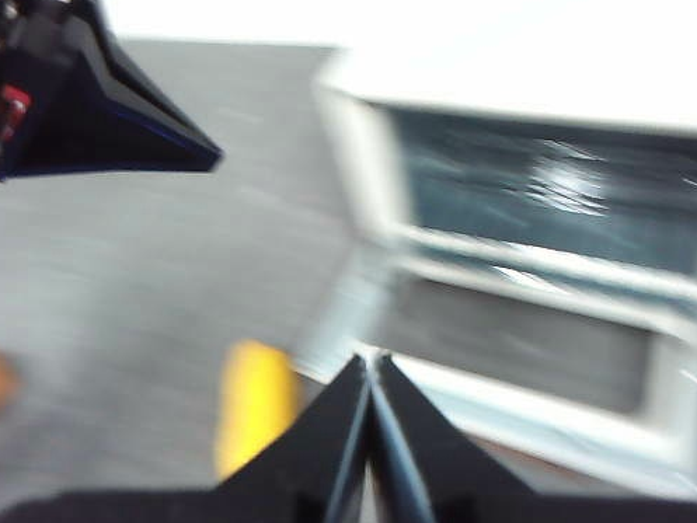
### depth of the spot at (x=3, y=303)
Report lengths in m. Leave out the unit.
0.687

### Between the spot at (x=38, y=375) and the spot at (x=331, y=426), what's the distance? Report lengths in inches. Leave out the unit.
23.3

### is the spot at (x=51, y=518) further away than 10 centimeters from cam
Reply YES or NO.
NO.

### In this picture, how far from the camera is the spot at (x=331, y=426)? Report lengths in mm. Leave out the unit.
96

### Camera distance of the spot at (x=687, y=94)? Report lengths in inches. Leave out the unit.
15.0

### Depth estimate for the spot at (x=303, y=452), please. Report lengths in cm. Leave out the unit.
8.9

